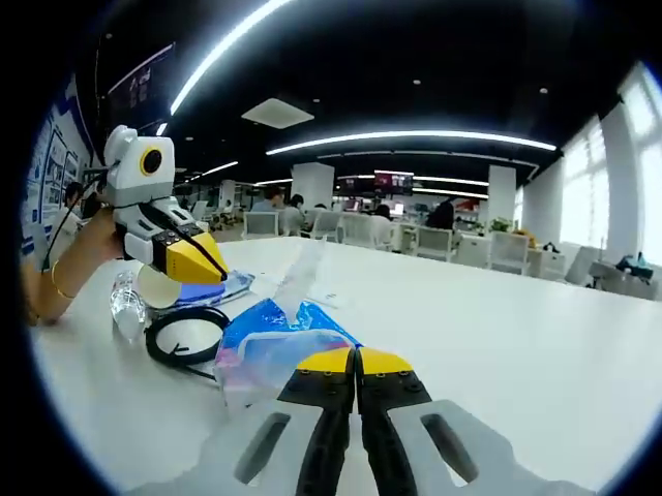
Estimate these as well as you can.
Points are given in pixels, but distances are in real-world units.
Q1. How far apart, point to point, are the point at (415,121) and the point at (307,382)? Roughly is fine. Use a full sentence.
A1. The real-world distance between the point at (415,121) and the point at (307,382) is approximately 4.0 m.

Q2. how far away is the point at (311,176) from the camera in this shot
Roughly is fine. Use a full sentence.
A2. Relative to the camera, the point at (311,176) sits at a depth of 4.5 m.

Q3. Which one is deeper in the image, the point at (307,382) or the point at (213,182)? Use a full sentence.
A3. As for the point at (213,182) and the point at (307,382), the farther away is the point at (213,182).

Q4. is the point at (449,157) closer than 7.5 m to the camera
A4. Yes.

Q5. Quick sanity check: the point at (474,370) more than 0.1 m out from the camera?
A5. Yes.

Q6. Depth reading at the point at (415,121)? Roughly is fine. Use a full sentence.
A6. In camera coordinates, the point at (415,121) has a depth of 3.2 m.

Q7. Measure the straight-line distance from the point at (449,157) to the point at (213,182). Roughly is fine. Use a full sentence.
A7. A straight line from the point at (449,157) to the point at (213,182) would be 5.6 m long.

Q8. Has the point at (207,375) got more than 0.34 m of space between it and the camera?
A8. No.

